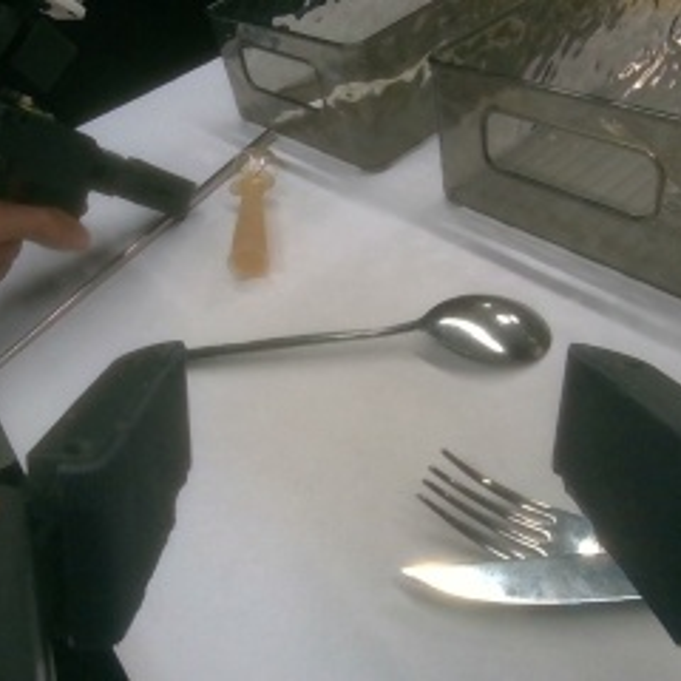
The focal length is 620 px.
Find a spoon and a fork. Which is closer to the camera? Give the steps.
Spoon: pixel (486, 327), depth: about 25.4 cm
Fork: pixel (515, 526), depth: about 19.8 cm
Depths: 19.8 < 25.4
Closer: fork
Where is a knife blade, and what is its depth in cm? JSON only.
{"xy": [557, 580], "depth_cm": 18.0}
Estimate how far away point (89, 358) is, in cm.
30.2
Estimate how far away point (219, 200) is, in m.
0.382
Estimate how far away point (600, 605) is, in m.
0.177
